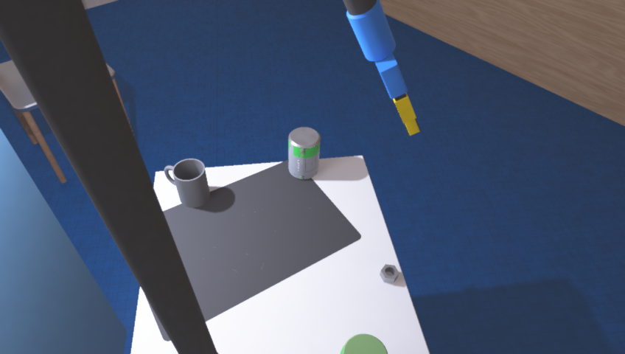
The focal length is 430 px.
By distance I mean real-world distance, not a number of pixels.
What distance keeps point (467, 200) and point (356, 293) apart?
147.2 centimetres

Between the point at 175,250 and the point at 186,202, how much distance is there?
0.633 metres

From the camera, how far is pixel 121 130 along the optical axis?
0.832 feet

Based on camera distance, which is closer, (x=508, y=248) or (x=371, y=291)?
(x=371, y=291)

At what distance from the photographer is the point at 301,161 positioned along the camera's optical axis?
3.294ft

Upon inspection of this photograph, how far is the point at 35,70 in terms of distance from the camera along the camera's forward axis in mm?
205

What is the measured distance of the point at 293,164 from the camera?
1.022m

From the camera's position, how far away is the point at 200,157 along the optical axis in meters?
2.287

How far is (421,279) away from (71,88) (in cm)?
177.1

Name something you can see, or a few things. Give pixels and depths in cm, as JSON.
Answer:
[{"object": "can", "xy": [304, 153], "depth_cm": 98.5}, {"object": "nut", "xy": [388, 277], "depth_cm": 85.2}, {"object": "mug", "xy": [191, 188], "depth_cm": 93.5}]

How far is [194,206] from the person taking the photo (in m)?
0.976

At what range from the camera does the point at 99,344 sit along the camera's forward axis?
135.0 centimetres

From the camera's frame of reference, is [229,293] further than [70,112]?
Yes

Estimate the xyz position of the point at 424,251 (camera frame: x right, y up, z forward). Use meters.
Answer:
(0.497, -0.333, 1.918)

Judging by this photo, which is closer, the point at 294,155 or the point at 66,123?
the point at 66,123

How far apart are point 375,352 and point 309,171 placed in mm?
489

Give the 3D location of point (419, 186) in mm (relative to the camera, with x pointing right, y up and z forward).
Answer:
(546, -51, 2194)

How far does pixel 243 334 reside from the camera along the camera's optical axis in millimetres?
779
